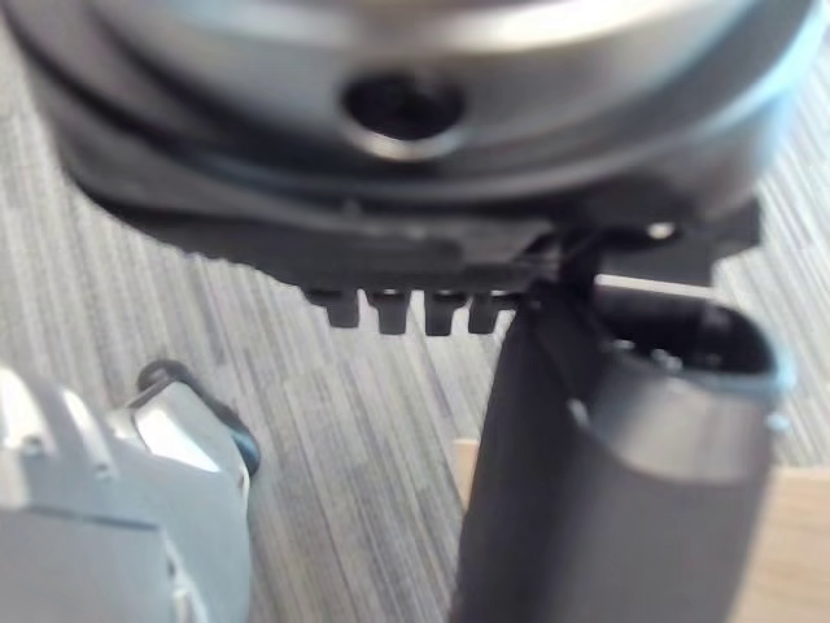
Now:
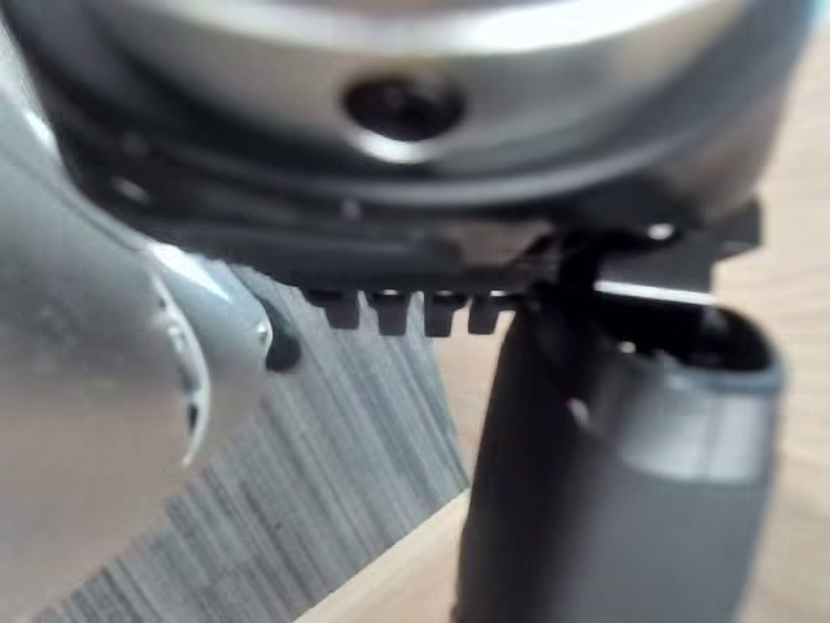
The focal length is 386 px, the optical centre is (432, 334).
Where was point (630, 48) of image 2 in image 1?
moved
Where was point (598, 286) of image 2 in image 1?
on the gripper
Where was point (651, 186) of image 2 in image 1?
on the gripper
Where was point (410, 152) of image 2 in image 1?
moved
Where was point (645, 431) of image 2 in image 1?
moved
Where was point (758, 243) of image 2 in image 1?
on the gripper
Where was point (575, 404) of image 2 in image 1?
on the gripper
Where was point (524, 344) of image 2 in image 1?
on the gripper
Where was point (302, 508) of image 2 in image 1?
out of view
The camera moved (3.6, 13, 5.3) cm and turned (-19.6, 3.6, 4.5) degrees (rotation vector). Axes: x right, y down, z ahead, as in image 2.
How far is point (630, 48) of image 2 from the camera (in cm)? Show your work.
Same point in image 1: it moved, so can't triangulate
Depth by eye ≈ 4.3 cm
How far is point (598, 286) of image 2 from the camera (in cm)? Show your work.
Same point in image 1: it moves with the camera, so can't triangulate
Depth by eye ≈ 5.1 cm
